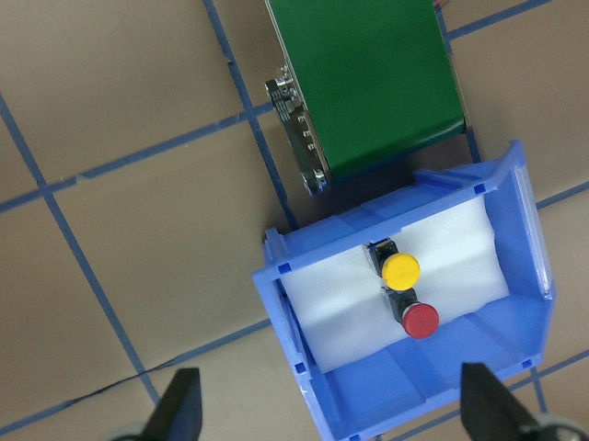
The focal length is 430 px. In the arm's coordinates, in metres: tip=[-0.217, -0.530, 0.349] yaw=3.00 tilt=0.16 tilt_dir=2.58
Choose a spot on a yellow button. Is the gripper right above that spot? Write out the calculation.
Yellow button: at (401, 270)
Going straight down, the gripper lands at: (264, 224)
Offset right in the image ~ 0.129 m
Offset up in the image ~ -0.034 m
Image right, in the arm's axes = (cos(yaw), sin(yaw)) = (cos(3.00), sin(3.00)) = (-0.990, 0.141)
Image up, in the arm's axes = (-sin(yaw), cos(yaw)) = (-0.141, -0.990)
Move = offset right * image right + offset up * image up = 0.129 * (-0.990, 0.141) + (-0.034) * (-0.141, -0.990) = (-0.123, 0.052) m
New position = tip + move = (-0.217, -0.530) + (-0.123, 0.052) = (-0.340, -0.478) m
Distance to move = sqrt((-0.123)**2 + 0.052**2) = 0.134 m
Lined up (within 0.02 m)? 0.134 >= 0.02, so no
